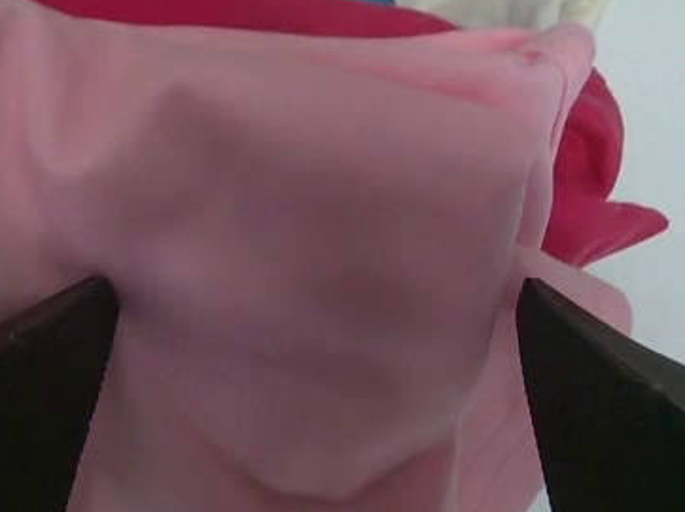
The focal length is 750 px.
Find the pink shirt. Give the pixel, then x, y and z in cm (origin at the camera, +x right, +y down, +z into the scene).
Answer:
[209, 108], at (-2.2, -2.4, 12.0)

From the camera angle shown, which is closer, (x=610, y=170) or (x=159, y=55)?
(x=159, y=55)

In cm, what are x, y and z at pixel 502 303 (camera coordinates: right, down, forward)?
(3.0, 0.9, 14.2)

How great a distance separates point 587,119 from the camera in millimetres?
177

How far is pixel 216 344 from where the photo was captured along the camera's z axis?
13.5 centimetres

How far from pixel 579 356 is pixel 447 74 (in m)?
0.057

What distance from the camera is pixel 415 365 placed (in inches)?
5.34

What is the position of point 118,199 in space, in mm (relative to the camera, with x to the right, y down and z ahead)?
(-37, -9, 123)

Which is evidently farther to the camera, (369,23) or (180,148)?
(369,23)

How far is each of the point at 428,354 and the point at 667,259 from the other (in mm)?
195

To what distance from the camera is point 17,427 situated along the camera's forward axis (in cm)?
10.9

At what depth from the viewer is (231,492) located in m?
0.138

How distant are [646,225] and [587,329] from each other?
0.090 meters

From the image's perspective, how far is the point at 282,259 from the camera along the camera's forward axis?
0.427 feet

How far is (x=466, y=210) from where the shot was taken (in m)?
0.130

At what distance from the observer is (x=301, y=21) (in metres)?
0.142

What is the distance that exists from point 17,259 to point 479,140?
0.267ft

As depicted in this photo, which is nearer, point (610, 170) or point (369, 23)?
point (369, 23)
